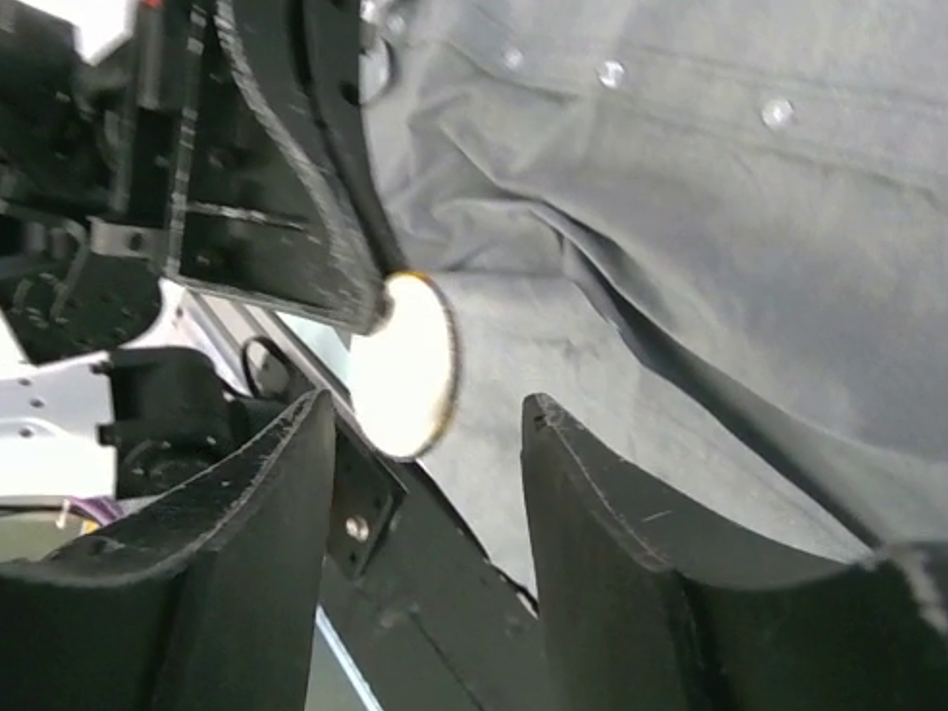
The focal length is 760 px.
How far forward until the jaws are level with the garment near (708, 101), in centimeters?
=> ~21.2cm
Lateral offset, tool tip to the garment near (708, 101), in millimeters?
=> right: 127mm
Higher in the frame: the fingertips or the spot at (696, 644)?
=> the fingertips
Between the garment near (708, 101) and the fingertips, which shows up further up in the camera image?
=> the garment near (708, 101)
